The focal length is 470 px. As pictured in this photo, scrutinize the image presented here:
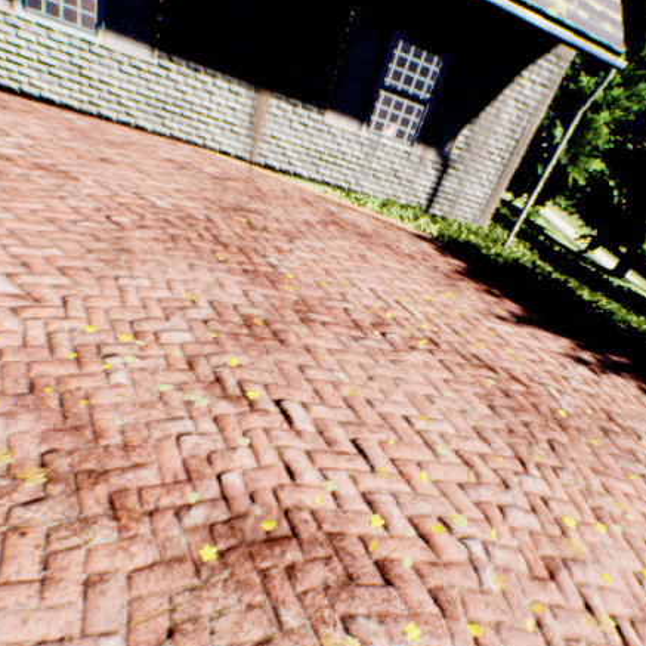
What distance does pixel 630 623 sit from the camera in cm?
264

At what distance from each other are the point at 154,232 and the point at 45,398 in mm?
2741

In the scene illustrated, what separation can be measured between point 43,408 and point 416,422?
2555 millimetres

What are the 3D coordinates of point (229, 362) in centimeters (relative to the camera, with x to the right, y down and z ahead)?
(-71, 33, 380)

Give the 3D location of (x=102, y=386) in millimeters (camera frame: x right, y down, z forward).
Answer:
(-1452, 439, 3306)

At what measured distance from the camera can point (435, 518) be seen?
9.61 feet

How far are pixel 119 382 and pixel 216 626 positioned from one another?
5.95 feet

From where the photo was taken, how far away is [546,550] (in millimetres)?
2933

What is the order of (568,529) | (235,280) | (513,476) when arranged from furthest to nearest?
(235,280) > (513,476) > (568,529)

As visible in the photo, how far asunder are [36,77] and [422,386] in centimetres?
734

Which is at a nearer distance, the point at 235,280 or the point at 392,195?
the point at 235,280

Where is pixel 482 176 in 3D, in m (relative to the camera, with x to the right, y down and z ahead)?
(3.12, -2.81, 9.14)

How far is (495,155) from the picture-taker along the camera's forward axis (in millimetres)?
8938

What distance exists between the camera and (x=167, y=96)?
26.1 feet

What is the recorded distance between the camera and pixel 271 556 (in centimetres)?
248

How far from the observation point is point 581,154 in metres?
16.8

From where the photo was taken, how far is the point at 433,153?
28.8ft

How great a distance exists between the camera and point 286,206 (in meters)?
7.30

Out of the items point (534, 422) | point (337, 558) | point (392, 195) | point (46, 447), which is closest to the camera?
point (337, 558)

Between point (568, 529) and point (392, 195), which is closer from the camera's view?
point (568, 529)

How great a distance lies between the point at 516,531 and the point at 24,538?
9.30 feet

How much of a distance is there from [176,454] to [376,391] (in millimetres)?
1702

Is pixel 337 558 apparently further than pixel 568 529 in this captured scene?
No
